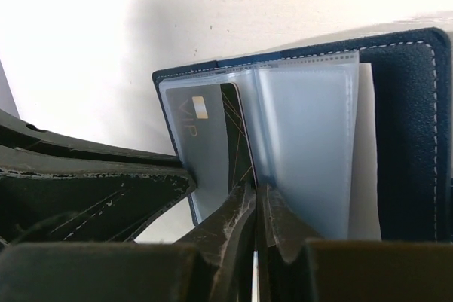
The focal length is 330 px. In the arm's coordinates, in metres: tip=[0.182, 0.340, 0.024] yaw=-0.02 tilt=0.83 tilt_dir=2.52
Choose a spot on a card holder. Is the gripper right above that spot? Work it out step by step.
Card holder: pixel (436, 208)
Going straight down, the gripper lands at: (258, 186)
Offset right in the picture ≈ 0.072 m
Offset up in the picture ≈ 0.020 m, ignoring height (the point only appears below the landing spot because of the viewpoint)
Picture right, in the arm's axes = (cos(yaw), sin(yaw)) = (cos(-0.02), sin(-0.02)) = (1.000, -0.020)
Picture up, in the arm's axes = (-sin(yaw), cos(yaw)) = (0.020, 1.000)
Move = offset right × picture right + offset up × picture up = 0.072 × (1.000, -0.020) + 0.020 × (0.020, 1.000) = (0.072, 0.019) m
Goal = tip + move = (0.182, 0.340) + (0.072, 0.019) = (0.254, 0.359) m
Distance to move = √(0.072² + 0.019²) = 0.074 m
Lined up (within 0.02 m)? 0.074 ≥ 0.02, so no
